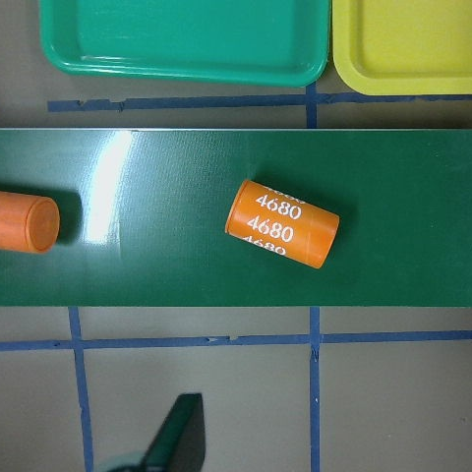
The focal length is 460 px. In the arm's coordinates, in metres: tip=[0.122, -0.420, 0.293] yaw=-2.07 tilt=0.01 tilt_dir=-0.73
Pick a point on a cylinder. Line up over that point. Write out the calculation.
Cylinder: at (267, 218)
Going straight down, the gripper lands at: (320, 276)
Error right in the image ≈ -0.039 m
Error up in the image ≈ 0.051 m
Image right, in the arm's axes = (cos(yaw), sin(yaw)) = (cos(-2.07), sin(-2.07)) = (-0.479, -0.878)
Image up, in the arm's axes = (-sin(yaw), cos(yaw)) = (0.878, -0.479)
Move = error right · image right + error up · image up = -0.039 · (-0.479, -0.878) + 0.051 · (0.878, -0.479) = (0.063, 0.010) m
Target = tip + move = (0.122, -0.420) + (0.063, 0.010) = (0.185, -0.410) m
Length of the move = √(0.063² + 0.010²) = 0.064 m
Lined up before moving (within 0.02 m)? 0.064 ≥ 0.02, so no
